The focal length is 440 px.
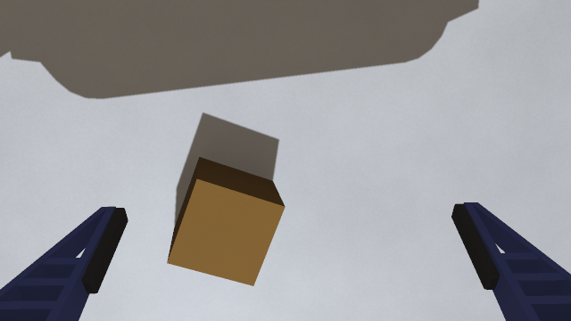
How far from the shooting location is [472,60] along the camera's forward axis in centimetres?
16.6

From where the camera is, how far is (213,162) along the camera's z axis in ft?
0.518

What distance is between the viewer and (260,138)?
161 mm

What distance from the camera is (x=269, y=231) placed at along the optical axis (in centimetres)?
13.9

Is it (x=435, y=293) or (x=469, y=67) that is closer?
(x=469, y=67)

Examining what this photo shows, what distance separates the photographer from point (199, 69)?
151 millimetres

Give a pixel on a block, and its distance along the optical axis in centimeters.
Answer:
(226,223), 13.6 centimeters

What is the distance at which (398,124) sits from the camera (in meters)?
0.168

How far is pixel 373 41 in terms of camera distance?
159 mm

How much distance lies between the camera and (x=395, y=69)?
16.2cm

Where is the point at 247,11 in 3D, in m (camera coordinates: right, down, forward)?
(-0.013, -0.050, 0.149)

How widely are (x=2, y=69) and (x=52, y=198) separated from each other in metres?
0.045

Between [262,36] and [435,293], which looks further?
[435,293]

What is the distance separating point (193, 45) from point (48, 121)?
5.4cm

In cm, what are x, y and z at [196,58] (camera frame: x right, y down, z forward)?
(-3.0, -3.5, 15.0)

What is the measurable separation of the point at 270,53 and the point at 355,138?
44 millimetres

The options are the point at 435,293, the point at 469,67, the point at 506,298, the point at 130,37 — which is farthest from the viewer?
the point at 435,293

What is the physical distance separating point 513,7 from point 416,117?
53mm
